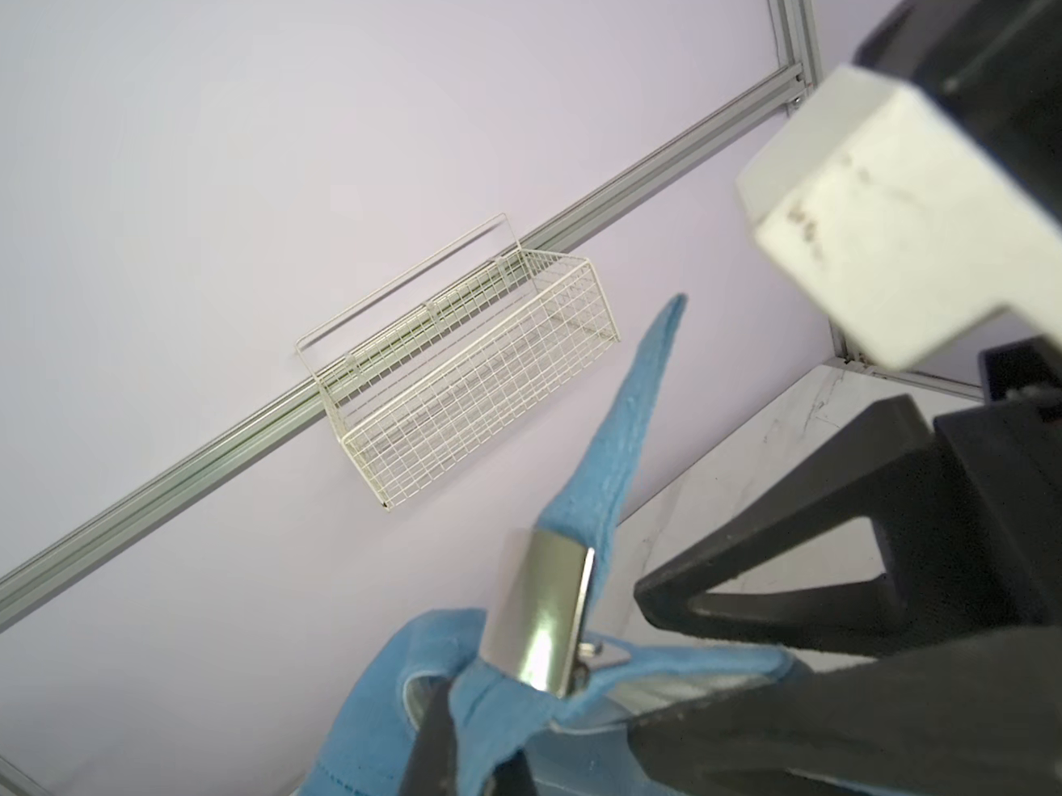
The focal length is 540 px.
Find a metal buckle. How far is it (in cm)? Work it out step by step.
Pixel: (541, 615)
Opposite edges: (500, 603), (583, 620)
Size in the image = sqrt((583 - 500)^2 + (620 - 603)^2) = 85 px
Actual size ≈ 1.2 cm
Distance from the camera = focal length * actual size / size in the image = 540 * 1.2 / 85 = 7.6 cm
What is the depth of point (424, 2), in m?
0.517
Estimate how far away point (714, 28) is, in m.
0.636
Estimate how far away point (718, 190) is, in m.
0.709
